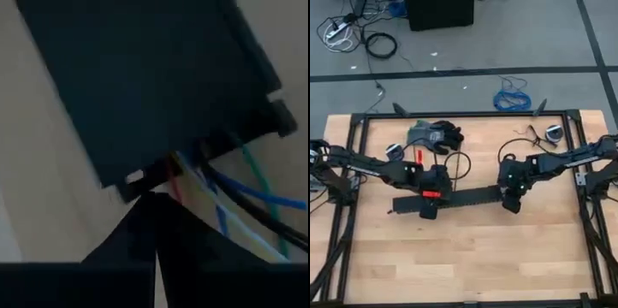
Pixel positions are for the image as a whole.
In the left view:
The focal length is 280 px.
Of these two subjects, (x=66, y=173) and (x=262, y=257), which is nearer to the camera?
(x=262, y=257)

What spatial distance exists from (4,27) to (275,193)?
16.1cm

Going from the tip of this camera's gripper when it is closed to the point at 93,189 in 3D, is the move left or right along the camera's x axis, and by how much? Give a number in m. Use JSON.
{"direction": "left", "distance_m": 0.030}

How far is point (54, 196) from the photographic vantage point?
0.140 m

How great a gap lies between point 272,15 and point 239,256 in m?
0.098

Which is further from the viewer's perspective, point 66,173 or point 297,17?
point 66,173

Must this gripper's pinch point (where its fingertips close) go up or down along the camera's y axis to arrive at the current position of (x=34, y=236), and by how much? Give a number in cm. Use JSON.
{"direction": "down", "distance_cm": 2.5}

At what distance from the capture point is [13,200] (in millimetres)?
146

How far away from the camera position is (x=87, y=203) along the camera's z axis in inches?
5.32

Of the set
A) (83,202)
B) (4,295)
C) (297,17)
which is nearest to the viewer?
(4,295)

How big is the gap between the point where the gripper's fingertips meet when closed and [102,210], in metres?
0.035

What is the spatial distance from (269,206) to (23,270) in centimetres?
10.3

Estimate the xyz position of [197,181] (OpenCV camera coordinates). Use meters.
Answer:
(0.018, 0.011, 0.118)

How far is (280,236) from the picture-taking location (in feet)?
0.374

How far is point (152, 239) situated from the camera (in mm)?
68

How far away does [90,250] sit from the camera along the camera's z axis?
5.31 inches

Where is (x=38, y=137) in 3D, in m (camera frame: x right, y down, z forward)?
(-0.062, -0.009, 0.142)

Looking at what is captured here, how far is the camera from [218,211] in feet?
0.391

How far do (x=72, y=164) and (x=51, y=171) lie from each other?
0.042ft

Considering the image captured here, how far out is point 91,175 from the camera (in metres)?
0.135

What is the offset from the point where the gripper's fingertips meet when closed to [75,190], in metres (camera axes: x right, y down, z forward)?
(-0.040, -0.001, 0.027)

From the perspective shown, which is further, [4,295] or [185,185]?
[185,185]

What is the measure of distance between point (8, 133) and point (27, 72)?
0.035m

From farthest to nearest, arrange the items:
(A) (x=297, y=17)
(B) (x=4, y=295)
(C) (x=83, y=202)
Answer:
(C) (x=83, y=202) → (A) (x=297, y=17) → (B) (x=4, y=295)

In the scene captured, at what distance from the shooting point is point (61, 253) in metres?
0.139

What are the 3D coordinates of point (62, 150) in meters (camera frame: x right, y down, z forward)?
(-0.047, -0.002, 0.139)

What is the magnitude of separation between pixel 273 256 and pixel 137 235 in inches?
2.84
